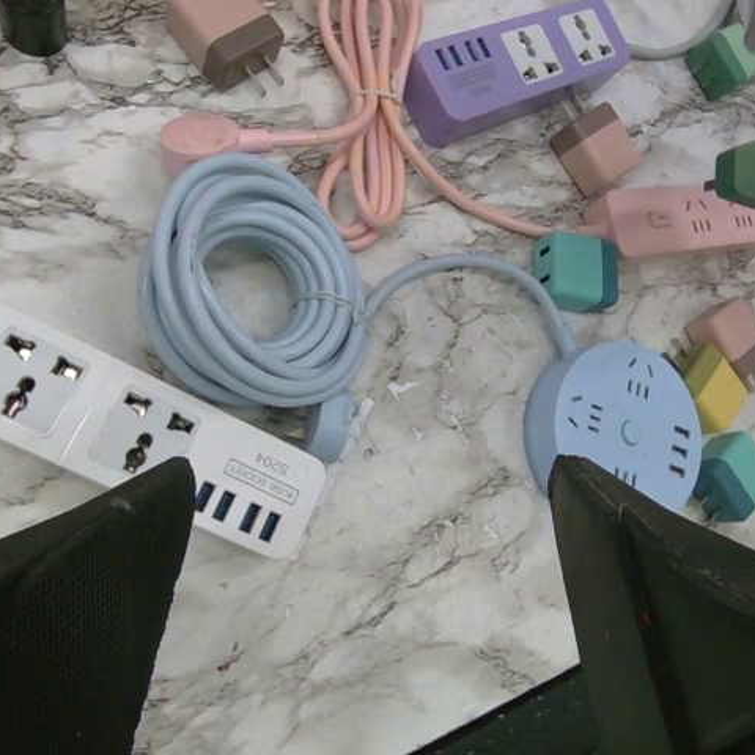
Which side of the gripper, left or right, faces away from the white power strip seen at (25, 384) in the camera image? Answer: right
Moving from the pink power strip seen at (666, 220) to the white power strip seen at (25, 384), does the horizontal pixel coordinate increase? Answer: no
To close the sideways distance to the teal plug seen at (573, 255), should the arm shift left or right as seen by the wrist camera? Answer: right
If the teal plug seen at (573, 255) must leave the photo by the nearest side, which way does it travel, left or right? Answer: right
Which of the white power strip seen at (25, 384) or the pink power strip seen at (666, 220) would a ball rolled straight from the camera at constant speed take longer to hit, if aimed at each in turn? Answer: the pink power strip
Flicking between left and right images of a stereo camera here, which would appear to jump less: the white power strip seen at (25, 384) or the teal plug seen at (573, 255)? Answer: the teal plug
